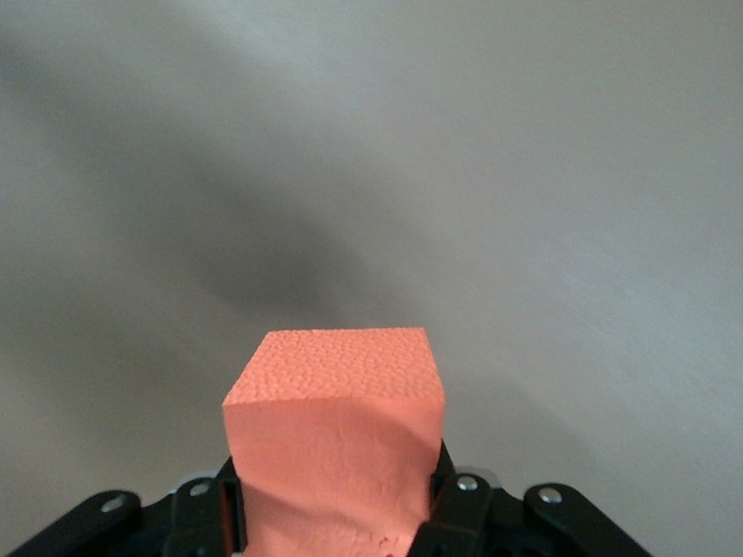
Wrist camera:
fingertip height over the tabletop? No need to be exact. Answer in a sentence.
The drop is 146 millimetres.
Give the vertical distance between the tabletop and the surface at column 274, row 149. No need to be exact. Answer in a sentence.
Its height is 0 millimetres.
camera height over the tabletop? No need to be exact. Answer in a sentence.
The camera is at 298 millimetres.
